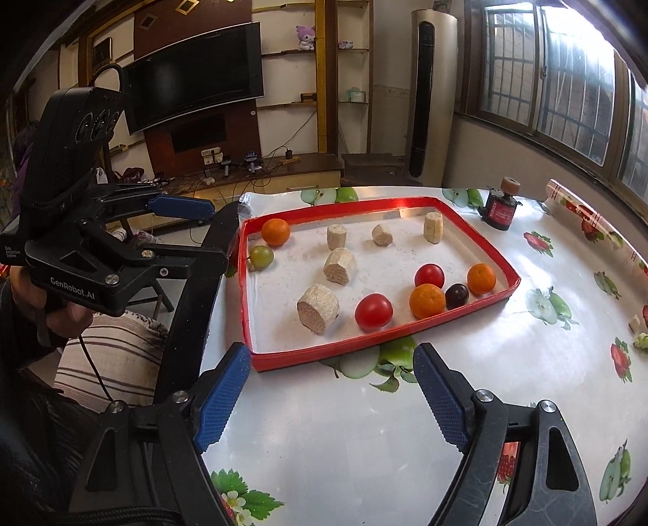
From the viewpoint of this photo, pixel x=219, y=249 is thirteen centimetres away.
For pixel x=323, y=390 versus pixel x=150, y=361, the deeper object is pixel x=150, y=361.
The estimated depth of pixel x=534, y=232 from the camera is thirty-seven centimetres.
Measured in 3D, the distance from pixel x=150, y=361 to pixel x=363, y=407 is forty-five centimetres.
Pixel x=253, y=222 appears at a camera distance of thirty-one centimetres.
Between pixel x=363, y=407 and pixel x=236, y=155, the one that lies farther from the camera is pixel x=236, y=155.
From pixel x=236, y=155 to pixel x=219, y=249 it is two hundred sixteen centimetres.
